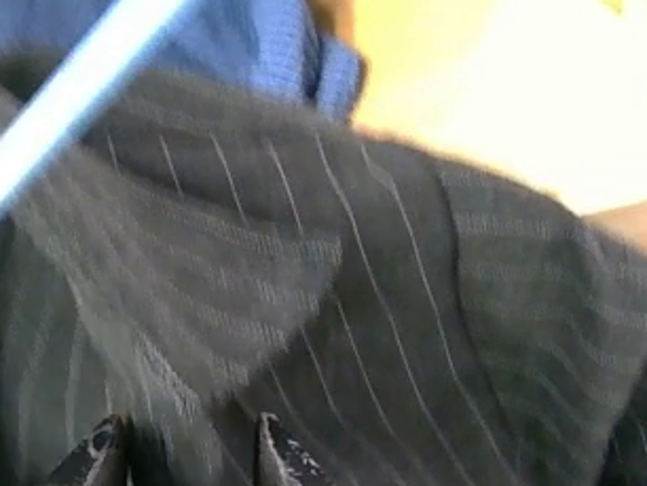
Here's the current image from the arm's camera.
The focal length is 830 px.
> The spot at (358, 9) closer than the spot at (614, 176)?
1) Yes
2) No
2
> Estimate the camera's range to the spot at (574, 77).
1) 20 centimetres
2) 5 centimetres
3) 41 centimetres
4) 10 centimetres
3
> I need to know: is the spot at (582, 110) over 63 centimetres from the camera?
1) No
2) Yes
1
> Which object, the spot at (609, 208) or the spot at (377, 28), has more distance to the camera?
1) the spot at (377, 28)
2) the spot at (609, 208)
1
